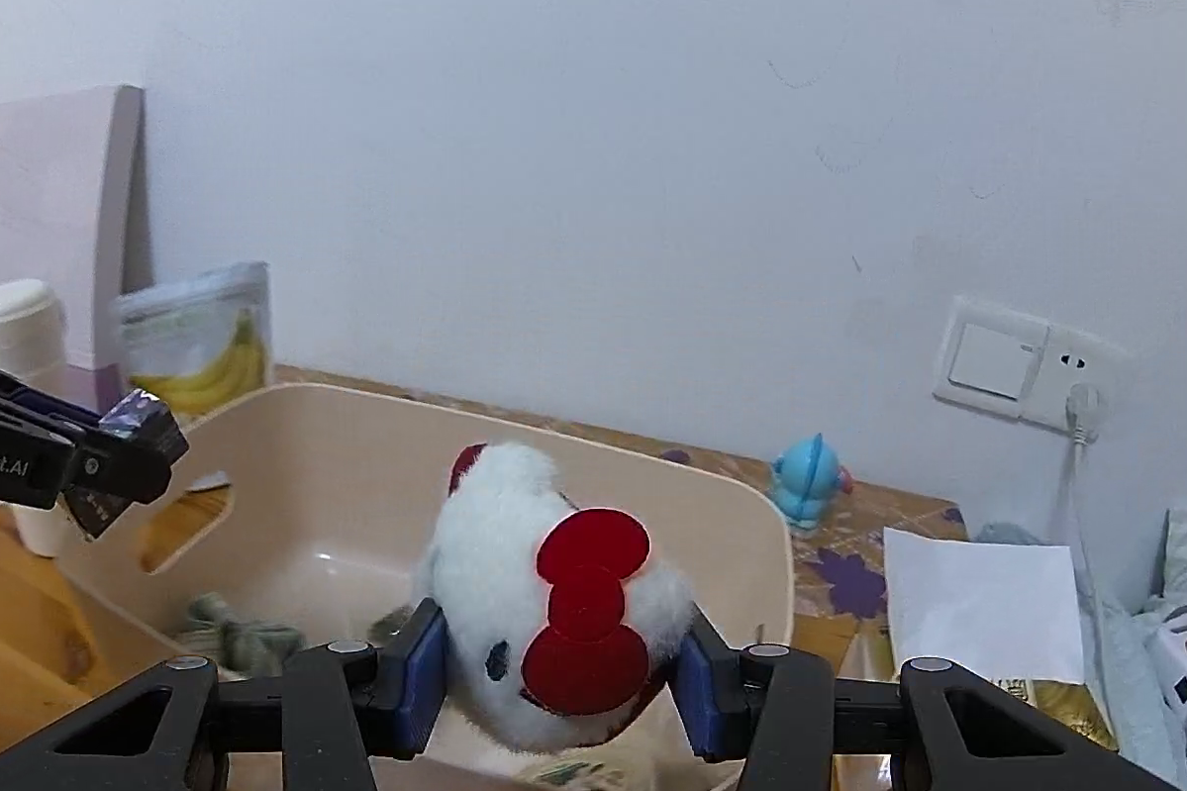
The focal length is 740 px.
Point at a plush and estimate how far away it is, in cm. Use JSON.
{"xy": [564, 611], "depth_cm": 11.8}
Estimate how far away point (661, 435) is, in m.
0.646
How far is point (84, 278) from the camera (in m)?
0.627
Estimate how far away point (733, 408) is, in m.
0.618
